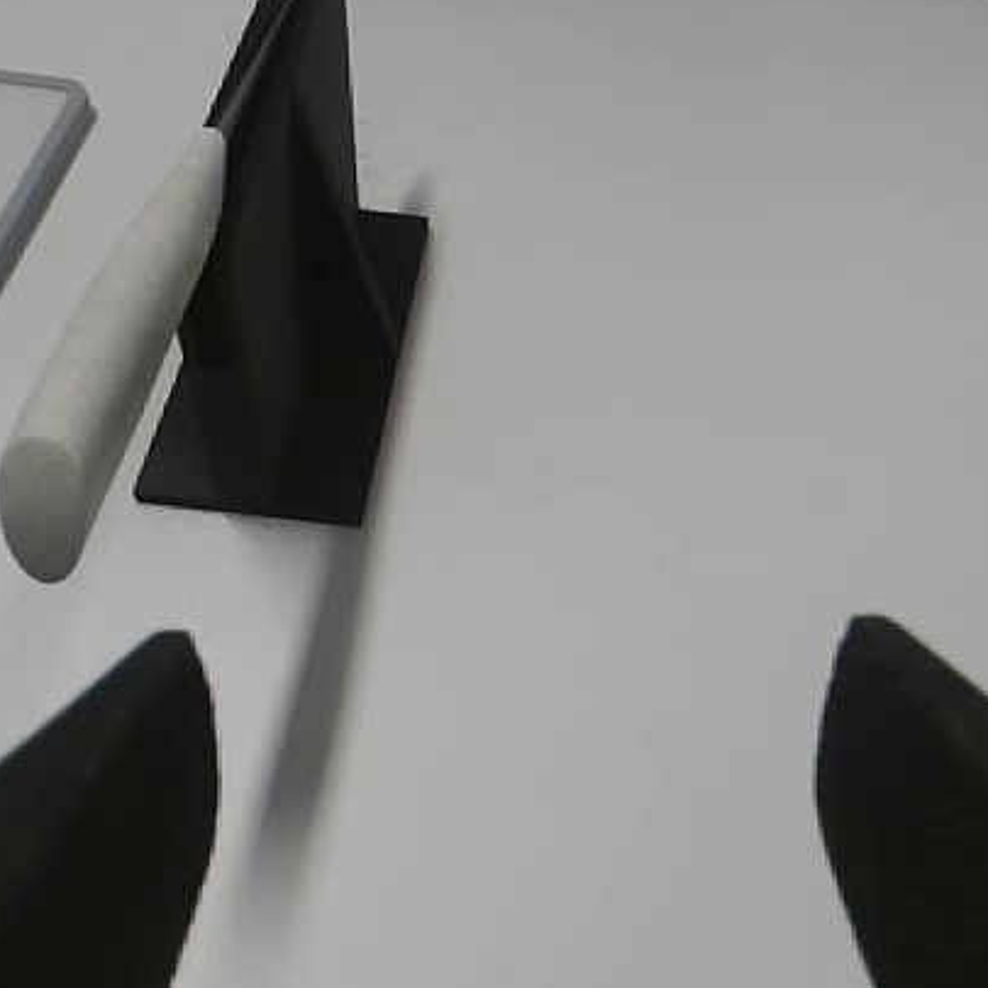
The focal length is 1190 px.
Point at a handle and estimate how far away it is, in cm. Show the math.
Position in the image: (64, 447)
Opposite edges: (67, 329), (156, 367)
Size in the image = sqrt((156 - 67)**2 + (367 - 329)**2) = 97 px
Real size ~ 2.1 cm
Depth = focal length * real size / size in the image = 1190 * 2.1 / 97 = 25.8 cm
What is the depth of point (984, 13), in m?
0.63
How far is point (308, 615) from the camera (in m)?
0.39
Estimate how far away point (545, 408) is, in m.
0.45
